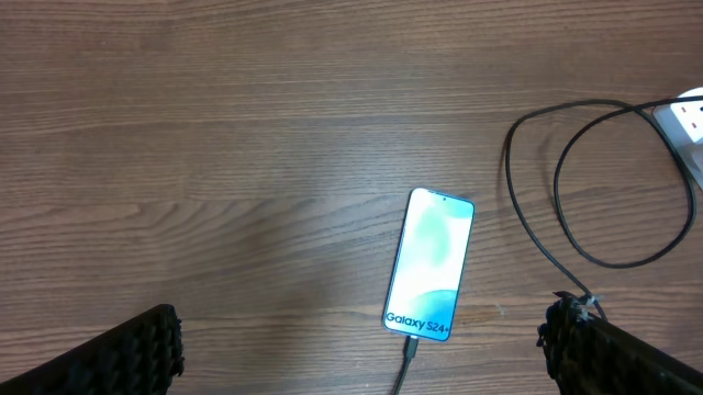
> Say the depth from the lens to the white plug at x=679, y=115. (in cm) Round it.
approximately 42 centimeters
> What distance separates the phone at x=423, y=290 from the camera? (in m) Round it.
approximately 0.39 meters
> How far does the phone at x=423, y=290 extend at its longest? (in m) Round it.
approximately 0.16 meters
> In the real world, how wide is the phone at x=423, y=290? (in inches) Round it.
approximately 3 inches
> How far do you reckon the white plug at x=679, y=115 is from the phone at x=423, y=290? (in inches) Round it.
approximately 15 inches
